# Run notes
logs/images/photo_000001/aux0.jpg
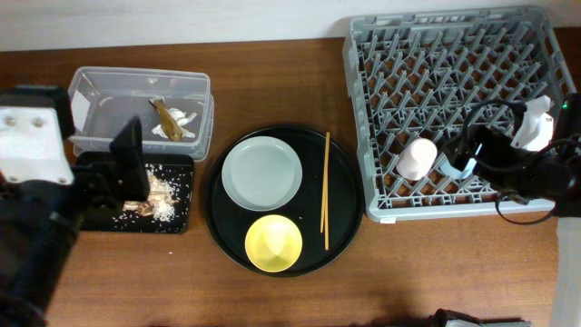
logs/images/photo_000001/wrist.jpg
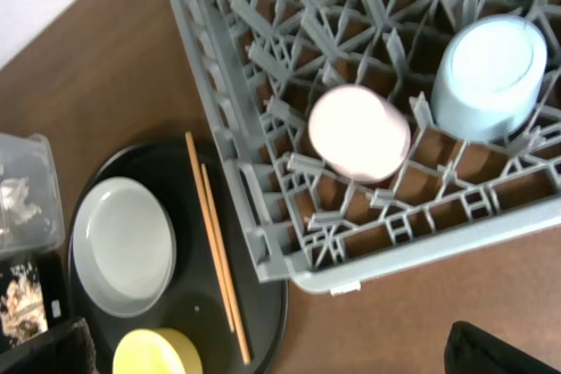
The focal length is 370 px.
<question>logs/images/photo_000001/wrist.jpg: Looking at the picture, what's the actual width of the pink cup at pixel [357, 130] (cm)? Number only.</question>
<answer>6</answer>
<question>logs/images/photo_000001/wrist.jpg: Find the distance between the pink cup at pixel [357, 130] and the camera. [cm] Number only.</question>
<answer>27</answer>
